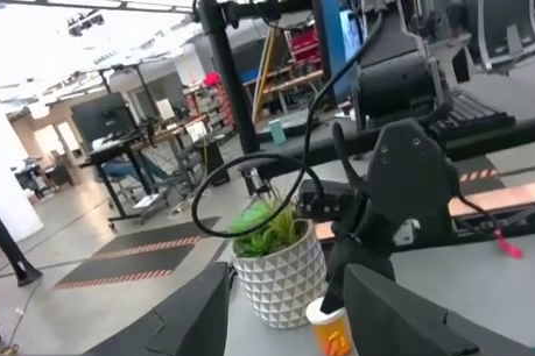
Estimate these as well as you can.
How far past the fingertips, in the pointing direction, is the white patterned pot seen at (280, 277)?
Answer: 34.7 centimeters
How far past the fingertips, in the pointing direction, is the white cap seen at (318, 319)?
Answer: 27.4 centimeters
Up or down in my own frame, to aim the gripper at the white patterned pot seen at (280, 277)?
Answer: down
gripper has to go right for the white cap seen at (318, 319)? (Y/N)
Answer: Y
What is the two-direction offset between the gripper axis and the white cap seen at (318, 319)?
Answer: right 6.4 centimeters, down 21.1 centimeters
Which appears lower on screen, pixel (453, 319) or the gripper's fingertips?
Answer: pixel (453, 319)
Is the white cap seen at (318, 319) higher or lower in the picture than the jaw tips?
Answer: lower
